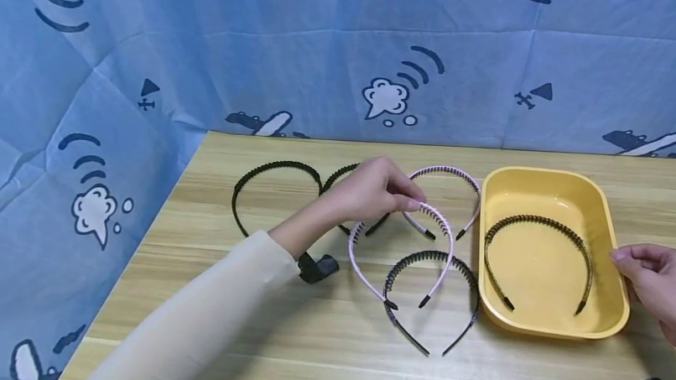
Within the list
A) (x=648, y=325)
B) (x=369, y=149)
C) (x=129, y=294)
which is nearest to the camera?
(x=648, y=325)

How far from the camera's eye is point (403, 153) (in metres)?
0.694

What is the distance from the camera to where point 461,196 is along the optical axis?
60.6 centimetres

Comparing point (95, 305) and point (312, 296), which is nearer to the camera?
point (312, 296)

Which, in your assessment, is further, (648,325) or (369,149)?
(369,149)

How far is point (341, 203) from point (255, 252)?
0.098 metres

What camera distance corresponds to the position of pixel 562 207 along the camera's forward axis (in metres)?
0.533

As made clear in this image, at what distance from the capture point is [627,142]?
57.0 cm

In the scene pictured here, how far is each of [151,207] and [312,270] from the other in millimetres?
349

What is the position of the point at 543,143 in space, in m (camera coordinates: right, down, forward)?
(0.338, -0.083, 0.615)

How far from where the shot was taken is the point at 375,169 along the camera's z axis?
45.6 centimetres

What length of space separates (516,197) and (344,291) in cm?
28.1

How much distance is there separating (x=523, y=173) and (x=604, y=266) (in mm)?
167

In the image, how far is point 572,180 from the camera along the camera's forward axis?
20.44 inches

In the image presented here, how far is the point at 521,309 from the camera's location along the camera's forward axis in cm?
48.9

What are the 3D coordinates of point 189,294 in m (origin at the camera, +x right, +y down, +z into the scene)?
(-0.128, 0.100, 0.386)

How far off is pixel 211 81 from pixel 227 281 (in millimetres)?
400

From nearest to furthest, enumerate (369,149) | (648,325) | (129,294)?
(648,325), (129,294), (369,149)

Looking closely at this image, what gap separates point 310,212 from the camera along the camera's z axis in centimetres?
42.9

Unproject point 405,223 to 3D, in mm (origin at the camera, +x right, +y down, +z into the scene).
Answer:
(102, 55, 596)

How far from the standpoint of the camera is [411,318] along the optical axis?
0.515 meters

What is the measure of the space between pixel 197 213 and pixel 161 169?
0.113m
